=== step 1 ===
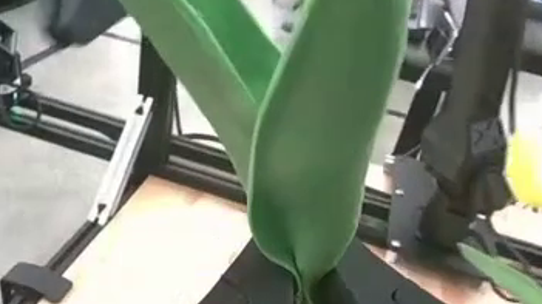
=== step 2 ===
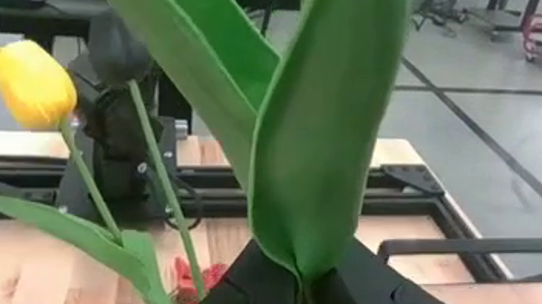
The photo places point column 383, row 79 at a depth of 8 cm.
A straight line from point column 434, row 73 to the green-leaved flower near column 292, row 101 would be 355 cm long.
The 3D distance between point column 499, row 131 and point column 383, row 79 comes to 302 cm.
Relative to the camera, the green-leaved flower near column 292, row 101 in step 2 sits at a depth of 8 cm.
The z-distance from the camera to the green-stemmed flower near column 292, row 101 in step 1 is 8 cm.
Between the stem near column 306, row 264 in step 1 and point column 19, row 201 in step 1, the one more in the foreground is the stem near column 306, row 264 in step 1.
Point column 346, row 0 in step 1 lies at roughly 7 cm from the camera.
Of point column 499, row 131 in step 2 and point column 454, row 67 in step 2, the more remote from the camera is point column 454, row 67 in step 2.
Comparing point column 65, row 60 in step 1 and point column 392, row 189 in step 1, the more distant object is point column 65, row 60 in step 1.
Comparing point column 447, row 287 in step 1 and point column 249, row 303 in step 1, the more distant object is point column 447, row 287 in step 1.
